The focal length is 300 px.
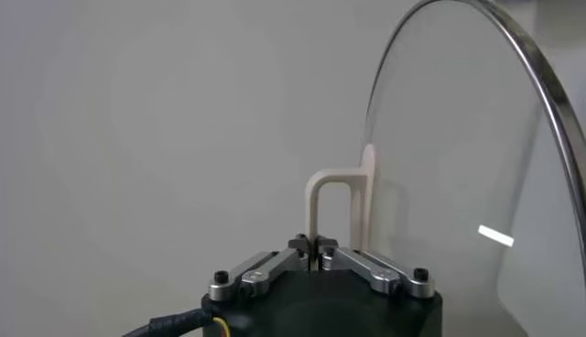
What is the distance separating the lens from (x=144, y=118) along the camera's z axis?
58.4cm

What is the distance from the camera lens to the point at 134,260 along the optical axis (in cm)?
66.2

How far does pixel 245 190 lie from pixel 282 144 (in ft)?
0.391

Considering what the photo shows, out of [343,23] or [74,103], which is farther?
[74,103]

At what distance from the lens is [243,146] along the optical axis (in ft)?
1.882

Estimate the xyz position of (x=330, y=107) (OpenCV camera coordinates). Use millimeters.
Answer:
(61, -113, 535)

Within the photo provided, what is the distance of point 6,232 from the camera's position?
26.64 inches

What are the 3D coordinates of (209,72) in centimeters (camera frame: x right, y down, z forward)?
(-15.9, -18.0, 54.9)

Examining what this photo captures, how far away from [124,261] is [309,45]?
0.602 m

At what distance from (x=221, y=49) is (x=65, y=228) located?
52.9cm

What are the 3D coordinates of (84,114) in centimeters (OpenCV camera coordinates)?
(-42.1, -11.4, 59.4)

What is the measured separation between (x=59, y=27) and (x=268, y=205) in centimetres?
51.7

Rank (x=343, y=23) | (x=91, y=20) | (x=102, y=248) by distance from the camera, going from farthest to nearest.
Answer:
(x=102, y=248), (x=91, y=20), (x=343, y=23)

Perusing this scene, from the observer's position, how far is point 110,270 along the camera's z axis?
0.678m

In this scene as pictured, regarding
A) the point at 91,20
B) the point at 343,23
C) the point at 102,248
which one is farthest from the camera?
the point at 102,248

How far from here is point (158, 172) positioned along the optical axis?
1.994 feet

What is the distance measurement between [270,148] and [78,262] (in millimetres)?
531

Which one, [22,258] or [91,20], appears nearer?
[91,20]

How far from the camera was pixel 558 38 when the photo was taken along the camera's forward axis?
1.511ft

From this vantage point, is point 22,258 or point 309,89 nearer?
point 309,89

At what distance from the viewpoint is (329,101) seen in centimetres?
53.3

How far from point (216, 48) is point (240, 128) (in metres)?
0.147

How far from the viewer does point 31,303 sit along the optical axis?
28.56 inches
